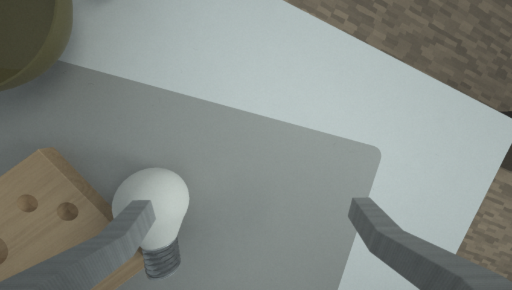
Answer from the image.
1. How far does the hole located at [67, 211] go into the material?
0.4 in
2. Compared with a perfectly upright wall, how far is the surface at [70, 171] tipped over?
0 deg
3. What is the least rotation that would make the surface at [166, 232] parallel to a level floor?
47 deg
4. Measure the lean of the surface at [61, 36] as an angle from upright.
17 deg
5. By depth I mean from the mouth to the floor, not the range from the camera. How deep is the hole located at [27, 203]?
0.3 in
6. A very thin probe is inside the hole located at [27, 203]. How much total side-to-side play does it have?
0.6 in
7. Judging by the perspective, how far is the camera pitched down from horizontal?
80 deg
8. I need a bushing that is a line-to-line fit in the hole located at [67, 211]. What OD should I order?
0.6 in
